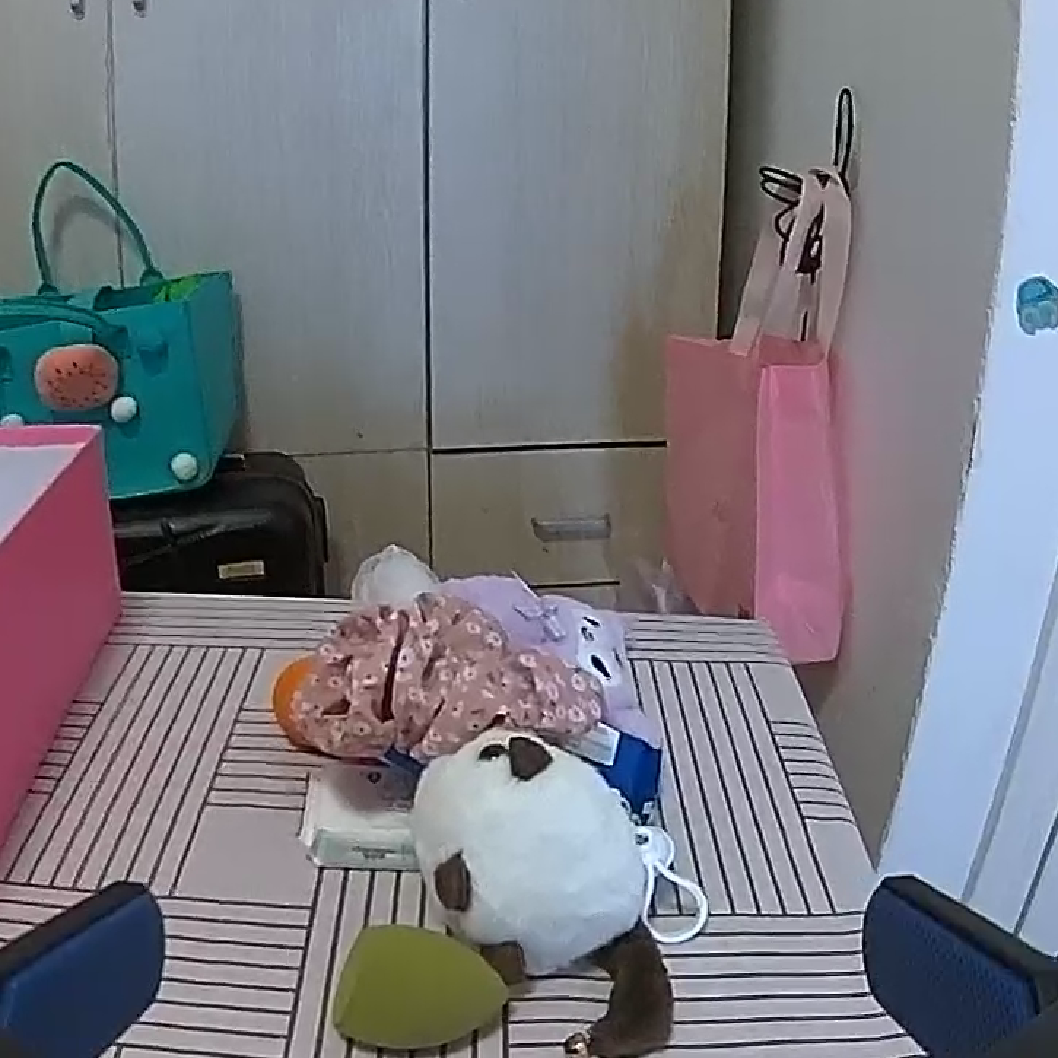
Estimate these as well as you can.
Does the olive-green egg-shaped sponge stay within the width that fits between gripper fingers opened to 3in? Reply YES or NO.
YES
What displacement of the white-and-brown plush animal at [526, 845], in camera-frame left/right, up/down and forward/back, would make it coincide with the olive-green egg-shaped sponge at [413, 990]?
left 1.4in / down 1.8in / back 0.3in
